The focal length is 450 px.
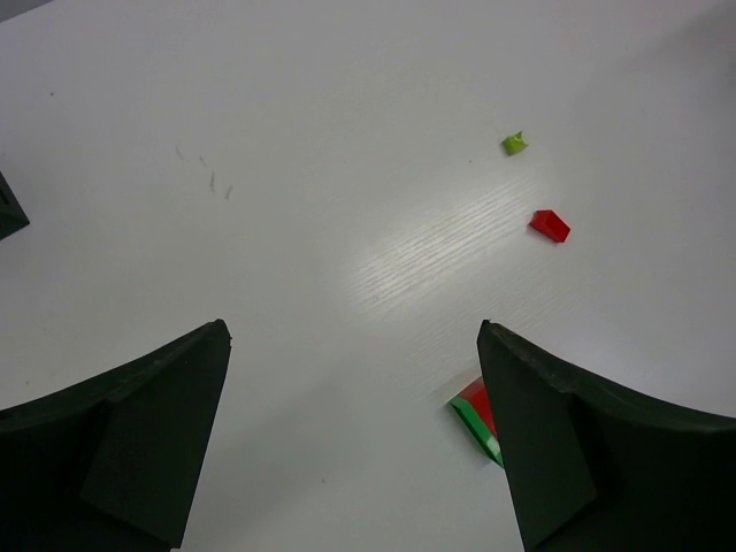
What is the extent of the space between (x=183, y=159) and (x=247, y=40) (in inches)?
5.03

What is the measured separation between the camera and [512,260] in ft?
1.378

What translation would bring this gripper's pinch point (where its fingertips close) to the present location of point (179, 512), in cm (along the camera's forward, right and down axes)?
(-3.7, -4.2, 4.1)

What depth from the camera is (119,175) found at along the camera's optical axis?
389 millimetres

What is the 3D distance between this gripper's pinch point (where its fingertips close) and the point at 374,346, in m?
0.252

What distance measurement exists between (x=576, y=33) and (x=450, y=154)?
7.54 inches

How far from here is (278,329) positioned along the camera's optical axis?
39.0 centimetres

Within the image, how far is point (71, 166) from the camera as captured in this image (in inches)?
15.16

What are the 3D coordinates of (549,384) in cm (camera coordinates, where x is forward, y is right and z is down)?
(9.2, 3.6, 2.2)

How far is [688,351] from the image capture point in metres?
0.429

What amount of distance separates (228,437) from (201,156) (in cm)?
24.4

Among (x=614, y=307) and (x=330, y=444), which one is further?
(x=614, y=307)

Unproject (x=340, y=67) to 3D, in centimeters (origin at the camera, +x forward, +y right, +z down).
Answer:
(42.3, -3.0, -19.7)

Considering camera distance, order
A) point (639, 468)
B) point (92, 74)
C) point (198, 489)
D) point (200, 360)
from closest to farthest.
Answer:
1. point (639, 468)
2. point (200, 360)
3. point (198, 489)
4. point (92, 74)

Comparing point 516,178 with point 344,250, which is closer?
point 344,250

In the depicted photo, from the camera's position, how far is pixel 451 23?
0.441m

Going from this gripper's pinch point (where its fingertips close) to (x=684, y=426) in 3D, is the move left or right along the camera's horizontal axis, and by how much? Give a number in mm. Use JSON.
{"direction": "right", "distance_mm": 49}

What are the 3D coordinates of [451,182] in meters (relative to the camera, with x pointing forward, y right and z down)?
(0.422, 0.074, -0.088)

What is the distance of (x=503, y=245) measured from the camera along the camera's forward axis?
421 mm

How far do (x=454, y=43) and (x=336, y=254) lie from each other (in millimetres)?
241

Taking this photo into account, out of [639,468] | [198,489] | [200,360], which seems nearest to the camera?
[639,468]

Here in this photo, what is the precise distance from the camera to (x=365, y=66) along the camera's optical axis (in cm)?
42.6

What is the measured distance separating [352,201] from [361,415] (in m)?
0.189

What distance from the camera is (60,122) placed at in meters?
0.388

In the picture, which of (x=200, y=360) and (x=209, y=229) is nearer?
(x=200, y=360)

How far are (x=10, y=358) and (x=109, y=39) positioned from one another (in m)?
0.288

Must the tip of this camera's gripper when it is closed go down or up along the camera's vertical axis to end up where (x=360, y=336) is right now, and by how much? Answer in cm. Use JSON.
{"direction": "down", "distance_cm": 3.4}
